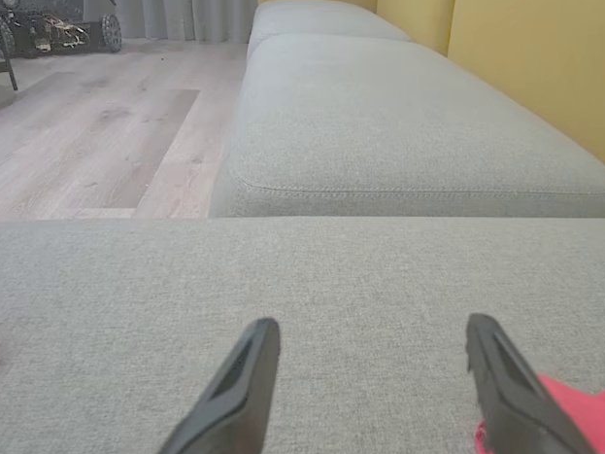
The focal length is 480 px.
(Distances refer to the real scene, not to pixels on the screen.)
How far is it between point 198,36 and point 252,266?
3534 mm

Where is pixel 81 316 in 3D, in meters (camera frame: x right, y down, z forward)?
(-0.127, 0.053, 0.289)

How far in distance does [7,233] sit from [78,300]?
0.467ft

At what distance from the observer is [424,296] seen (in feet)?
0.959

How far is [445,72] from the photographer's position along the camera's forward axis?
1.035 metres

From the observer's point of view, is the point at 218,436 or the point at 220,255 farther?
the point at 220,255

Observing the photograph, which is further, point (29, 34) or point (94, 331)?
point (29, 34)

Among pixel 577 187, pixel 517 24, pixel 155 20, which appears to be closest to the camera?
pixel 577 187

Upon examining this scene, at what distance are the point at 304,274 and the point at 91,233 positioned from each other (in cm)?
18.4

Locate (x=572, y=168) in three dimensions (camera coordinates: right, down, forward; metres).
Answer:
(0.360, -0.081, 0.605)

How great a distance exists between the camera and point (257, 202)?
56.8 centimetres

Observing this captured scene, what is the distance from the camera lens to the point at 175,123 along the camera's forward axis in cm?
188.8

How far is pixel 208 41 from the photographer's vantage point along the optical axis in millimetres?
3527

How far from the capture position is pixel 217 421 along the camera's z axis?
0.076 m

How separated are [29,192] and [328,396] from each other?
1.328 metres

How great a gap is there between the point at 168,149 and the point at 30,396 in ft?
4.851

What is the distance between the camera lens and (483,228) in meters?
0.397

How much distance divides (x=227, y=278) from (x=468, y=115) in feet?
1.829

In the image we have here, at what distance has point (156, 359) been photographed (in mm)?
251

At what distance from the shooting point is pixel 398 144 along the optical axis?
62.7cm

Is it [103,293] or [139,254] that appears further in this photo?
[139,254]

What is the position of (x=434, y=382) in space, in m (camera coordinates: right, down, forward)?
(0.066, 0.078, 0.225)

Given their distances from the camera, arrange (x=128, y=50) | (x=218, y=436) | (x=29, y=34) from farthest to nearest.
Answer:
(x=128, y=50) → (x=29, y=34) → (x=218, y=436)
